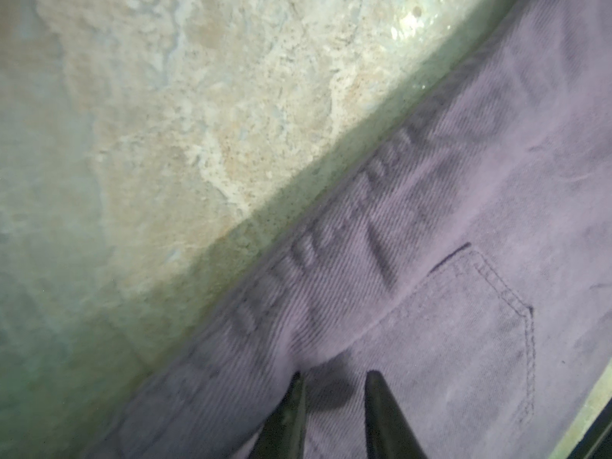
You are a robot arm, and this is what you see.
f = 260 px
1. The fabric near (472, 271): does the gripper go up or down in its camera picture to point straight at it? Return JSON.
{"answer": "up"}
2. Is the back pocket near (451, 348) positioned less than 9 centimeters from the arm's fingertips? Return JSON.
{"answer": true}
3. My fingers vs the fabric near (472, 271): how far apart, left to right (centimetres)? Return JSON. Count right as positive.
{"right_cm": 6.1}
